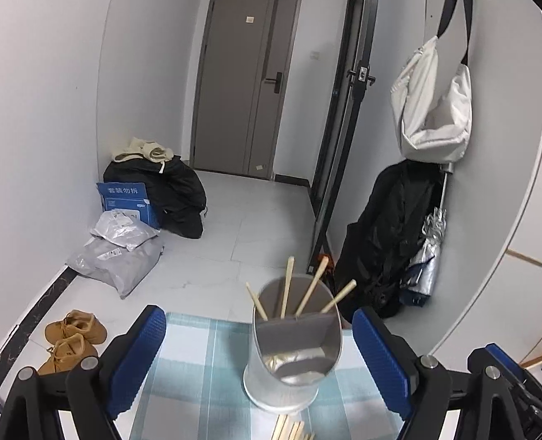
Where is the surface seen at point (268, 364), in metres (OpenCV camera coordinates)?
(-0.001, 0.162, 0.257)

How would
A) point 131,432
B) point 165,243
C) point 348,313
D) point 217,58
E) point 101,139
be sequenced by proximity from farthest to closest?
1. point 217,58
2. point 165,243
3. point 101,139
4. point 348,313
5. point 131,432

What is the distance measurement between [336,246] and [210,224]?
77.9cm

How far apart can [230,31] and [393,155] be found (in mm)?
2034

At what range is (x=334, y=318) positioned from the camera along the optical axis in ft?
0.967

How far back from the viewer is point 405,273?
0.514 meters

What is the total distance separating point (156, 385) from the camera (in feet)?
0.926

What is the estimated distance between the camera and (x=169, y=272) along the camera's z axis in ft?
3.610

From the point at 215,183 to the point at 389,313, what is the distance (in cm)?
192.7

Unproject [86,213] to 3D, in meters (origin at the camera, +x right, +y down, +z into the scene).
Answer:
(-0.884, -0.052, 0.999)

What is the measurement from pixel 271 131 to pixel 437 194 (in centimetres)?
204.0

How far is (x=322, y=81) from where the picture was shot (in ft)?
6.833

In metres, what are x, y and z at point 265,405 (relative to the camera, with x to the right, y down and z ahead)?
(-0.005, 0.252, 0.282)

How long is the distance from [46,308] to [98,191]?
630 mm

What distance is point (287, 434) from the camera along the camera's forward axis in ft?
0.836

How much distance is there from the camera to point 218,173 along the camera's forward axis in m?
2.485

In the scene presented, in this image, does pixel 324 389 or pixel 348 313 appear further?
pixel 348 313

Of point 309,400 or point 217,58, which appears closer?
point 309,400

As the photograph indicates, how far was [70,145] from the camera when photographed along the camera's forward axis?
794 millimetres

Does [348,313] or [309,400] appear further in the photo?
[348,313]

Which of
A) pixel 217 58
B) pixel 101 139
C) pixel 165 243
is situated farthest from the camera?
pixel 217 58

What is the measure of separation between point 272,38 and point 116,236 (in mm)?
2089

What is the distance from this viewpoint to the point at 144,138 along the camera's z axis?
152.7 centimetres
